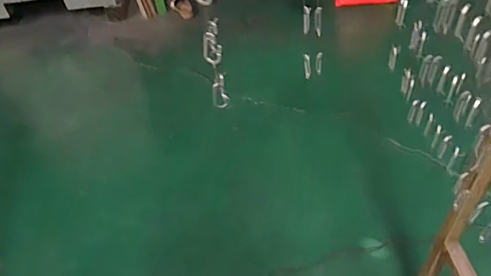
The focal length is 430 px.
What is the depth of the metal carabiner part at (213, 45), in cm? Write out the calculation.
Edges: (210, 20), (214, 67)
Physical size: about 4.7 cm
Size in the image = sqrt((214 - 210)^2 + (67 - 20)^2) = 47 px
Depth = focal length * physical size / size in the image = 430 * 4.7 / 47 = 43.0 cm
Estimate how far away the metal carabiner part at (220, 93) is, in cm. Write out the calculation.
Edges: (217, 73), (227, 106)
Physical size: about 3.8 cm
Size in the image = sqrt((227 - 217)^2 + (106 - 73)^2) = 34 px
Depth = focal length * physical size / size in the image = 430 * 3.8 / 34 = 48.1 cm
